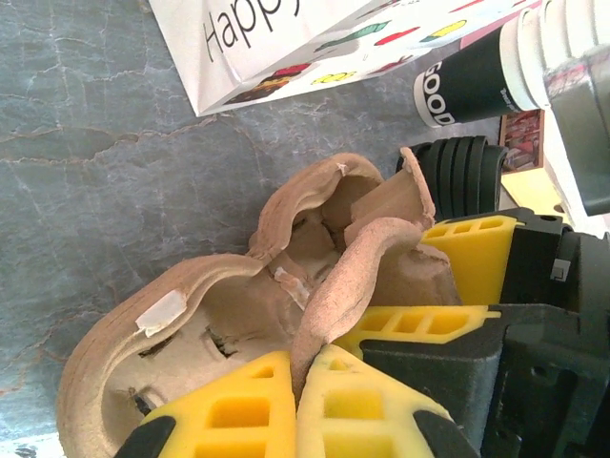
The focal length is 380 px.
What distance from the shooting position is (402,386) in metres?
0.070

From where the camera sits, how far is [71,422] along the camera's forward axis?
0.128 m

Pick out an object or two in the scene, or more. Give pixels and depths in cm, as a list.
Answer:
- carrier (238, 315): 18.1 cm

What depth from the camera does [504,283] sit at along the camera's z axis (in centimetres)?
16.1

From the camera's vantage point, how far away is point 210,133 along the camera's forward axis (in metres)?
0.234

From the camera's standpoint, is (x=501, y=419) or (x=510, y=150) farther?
(x=510, y=150)

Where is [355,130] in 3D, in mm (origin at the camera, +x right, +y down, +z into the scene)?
(48, -87, 328)

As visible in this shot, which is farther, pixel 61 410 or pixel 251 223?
pixel 251 223

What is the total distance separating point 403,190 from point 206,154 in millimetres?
123

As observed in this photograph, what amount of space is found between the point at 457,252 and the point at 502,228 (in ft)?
0.069

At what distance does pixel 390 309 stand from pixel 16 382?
0.531ft

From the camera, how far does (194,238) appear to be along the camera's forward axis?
221 mm

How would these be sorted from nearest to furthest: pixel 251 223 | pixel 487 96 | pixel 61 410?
pixel 61 410 → pixel 251 223 → pixel 487 96

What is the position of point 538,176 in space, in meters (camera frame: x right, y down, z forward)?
(0.316, -0.071, 0.492)

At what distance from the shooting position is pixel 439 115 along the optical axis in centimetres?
38.8

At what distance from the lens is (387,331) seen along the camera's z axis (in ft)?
0.379

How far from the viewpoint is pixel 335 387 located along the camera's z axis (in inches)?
2.78

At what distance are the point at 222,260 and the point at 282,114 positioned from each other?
148mm
